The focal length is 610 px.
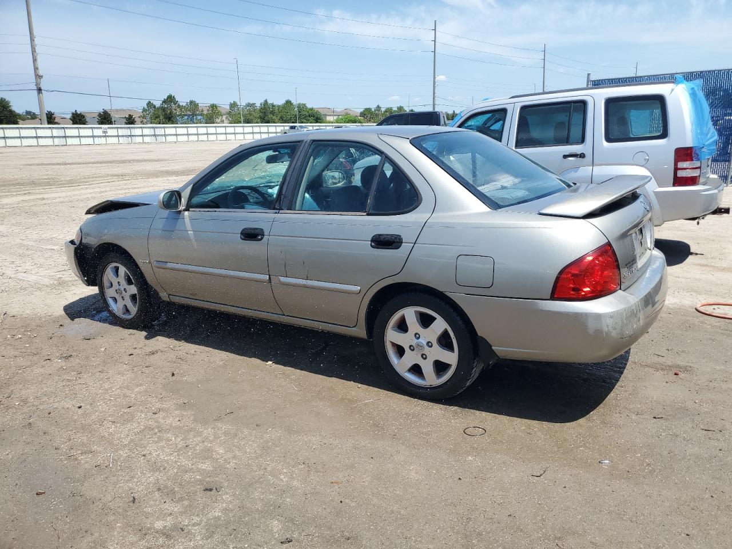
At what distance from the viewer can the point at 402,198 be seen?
3.82m

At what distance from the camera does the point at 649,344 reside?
463 centimetres

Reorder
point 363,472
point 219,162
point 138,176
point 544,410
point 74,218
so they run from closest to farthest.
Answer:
point 363,472
point 544,410
point 219,162
point 74,218
point 138,176

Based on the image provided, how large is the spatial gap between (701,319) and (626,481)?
2.78m

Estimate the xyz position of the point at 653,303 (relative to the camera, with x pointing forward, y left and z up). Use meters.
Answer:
(3.60, -1.70, -0.17)

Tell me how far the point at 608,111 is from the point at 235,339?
5.16 m

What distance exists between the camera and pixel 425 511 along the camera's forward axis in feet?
9.05

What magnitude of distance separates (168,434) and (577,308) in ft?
7.98

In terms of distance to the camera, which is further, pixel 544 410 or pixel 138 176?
pixel 138 176

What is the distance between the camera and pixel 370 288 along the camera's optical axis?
384cm

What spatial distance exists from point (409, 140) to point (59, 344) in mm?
3455

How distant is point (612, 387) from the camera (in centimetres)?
394

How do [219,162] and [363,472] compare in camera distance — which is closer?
[363,472]

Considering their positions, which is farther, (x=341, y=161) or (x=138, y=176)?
(x=138, y=176)

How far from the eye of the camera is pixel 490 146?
14.5ft

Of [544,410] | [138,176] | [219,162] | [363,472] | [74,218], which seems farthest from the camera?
[138,176]

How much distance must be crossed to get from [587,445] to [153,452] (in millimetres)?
2375

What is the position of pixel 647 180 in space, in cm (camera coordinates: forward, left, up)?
(408, -189, 63)

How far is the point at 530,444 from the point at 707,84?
1522cm

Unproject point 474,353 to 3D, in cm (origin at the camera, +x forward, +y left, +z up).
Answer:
(360, -64, -46)

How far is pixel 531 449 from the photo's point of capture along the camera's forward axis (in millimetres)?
3246

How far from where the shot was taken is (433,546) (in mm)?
2527

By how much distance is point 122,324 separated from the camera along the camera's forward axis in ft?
18.1
